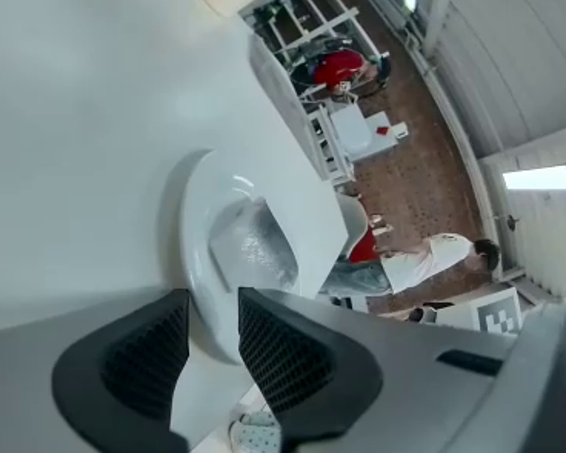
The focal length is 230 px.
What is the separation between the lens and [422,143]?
2999mm

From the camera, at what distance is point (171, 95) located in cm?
13.1

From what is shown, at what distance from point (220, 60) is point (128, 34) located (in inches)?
5.91

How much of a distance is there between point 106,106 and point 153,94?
0.135 feet

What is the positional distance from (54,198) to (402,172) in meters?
3.58

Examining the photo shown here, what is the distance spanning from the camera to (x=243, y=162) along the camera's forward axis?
0.21 metres

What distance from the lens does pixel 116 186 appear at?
3.28 inches

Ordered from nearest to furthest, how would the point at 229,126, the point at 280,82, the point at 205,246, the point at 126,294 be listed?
the point at 126,294 → the point at 205,246 → the point at 229,126 → the point at 280,82

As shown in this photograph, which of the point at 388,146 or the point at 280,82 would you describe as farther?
the point at 388,146

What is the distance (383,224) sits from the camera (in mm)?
3319

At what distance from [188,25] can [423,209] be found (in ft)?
11.86

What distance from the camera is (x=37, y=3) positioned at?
3.8cm

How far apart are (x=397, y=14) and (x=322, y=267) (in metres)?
3.94

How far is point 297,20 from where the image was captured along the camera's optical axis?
2.69m

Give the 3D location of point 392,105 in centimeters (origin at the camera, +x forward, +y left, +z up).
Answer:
(295.1, -160.0, 156.3)

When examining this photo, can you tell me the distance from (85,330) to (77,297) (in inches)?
0.50

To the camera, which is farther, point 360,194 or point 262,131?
point 360,194

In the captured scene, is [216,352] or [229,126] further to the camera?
[229,126]

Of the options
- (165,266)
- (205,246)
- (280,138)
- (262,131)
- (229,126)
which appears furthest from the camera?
(280,138)

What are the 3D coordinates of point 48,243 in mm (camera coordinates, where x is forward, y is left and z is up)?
(54, 75, -11)

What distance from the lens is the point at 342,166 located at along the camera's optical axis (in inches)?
65.38

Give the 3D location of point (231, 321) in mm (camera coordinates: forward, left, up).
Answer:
(143, 29, -60)

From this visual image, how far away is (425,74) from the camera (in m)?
2.70
